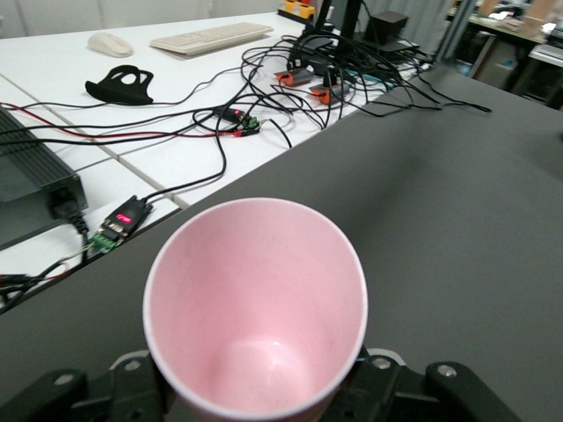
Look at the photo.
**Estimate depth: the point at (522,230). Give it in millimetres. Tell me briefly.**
About 556 mm from the camera.

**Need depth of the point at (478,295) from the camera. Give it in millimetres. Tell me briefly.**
It's about 433 mm away.

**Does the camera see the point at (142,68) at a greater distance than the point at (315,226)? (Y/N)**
Y

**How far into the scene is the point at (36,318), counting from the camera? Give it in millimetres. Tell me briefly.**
Depth: 316 mm.

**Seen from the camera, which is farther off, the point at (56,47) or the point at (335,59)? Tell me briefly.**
The more distant is the point at (335,59).

